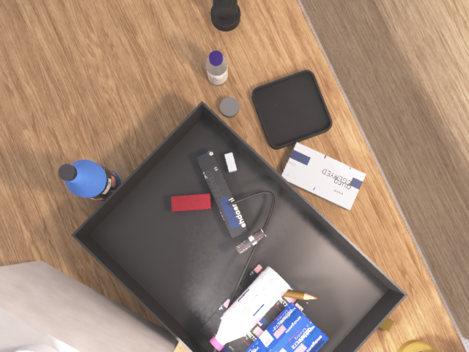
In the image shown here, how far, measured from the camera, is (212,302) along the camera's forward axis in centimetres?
126.8

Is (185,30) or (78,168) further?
(185,30)

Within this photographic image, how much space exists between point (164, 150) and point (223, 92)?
20.7 centimetres

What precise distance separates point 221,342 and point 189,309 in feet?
0.536

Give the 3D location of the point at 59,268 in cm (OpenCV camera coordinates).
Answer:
(-40.6, 21.3, 127.8)

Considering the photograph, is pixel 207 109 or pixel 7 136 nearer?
pixel 207 109

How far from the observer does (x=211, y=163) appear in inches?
49.69

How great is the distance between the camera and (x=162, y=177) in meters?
1.295

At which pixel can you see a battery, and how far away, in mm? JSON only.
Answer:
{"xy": [250, 241], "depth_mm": 1202}

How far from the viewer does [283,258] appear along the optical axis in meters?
1.277

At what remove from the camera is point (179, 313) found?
1265 millimetres

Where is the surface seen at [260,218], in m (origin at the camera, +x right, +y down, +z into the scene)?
(0.061, 0.098, 1.286)

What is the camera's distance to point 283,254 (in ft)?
4.194

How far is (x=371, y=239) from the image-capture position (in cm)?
128.5

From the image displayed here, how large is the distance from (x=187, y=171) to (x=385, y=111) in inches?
33.19

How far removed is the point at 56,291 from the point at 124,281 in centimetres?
14.6

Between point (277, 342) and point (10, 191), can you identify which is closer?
point (277, 342)

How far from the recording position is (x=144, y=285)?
127.1cm
